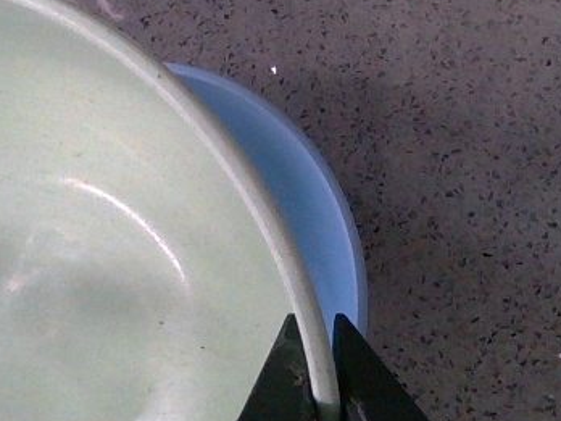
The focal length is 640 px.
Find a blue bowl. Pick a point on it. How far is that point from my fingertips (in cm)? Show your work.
Where the fingertips would meet: pixel (296, 332), depth ≈ 10.0 cm
Blue bowl: pixel (279, 149), depth ≈ 16.3 cm
Ahead = object depth - fingertip depth = 16.3 - 10.0 = 6.3 cm
Right of the fingertips ≈ 0.1 cm
Down from the fingertips ≈ -3.2 cm
Total distance = √(ahead² + right² + down²) = √(6.3² + 0.1² + (-3.2)²) = 7.1 cm
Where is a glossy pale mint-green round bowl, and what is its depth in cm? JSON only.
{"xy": [16, 278], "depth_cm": 14.1}
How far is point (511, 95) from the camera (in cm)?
20.6
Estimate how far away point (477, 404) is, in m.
0.18
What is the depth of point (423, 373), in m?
0.19
